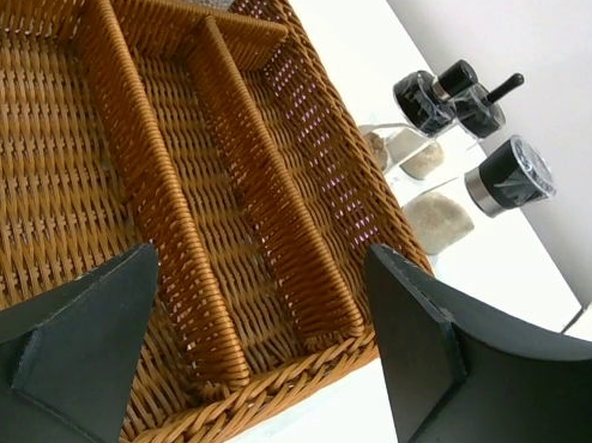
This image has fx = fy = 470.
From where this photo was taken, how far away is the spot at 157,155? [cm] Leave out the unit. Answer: 24.9
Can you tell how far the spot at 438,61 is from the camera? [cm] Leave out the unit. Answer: 82.4
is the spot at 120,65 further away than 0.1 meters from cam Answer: yes
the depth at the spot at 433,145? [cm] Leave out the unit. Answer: 53.1
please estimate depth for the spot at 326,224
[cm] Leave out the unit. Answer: 38.9
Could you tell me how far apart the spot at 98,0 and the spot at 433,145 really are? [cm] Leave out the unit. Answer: 37.9
